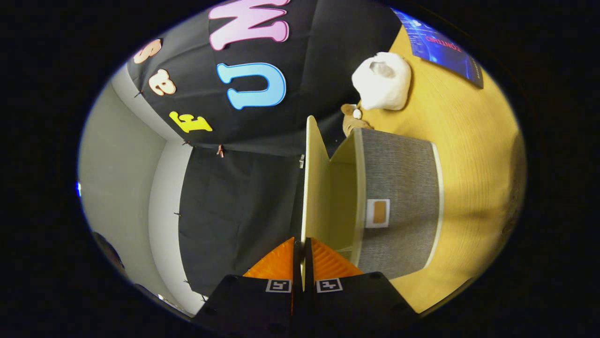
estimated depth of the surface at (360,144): 7 inches
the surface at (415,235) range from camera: 6 inches
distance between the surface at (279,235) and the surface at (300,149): 28 inches
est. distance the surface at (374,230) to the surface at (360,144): 5 inches
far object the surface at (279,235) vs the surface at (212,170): the surface at (212,170)
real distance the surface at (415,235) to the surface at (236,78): 32 inches
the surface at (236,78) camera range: 19 inches
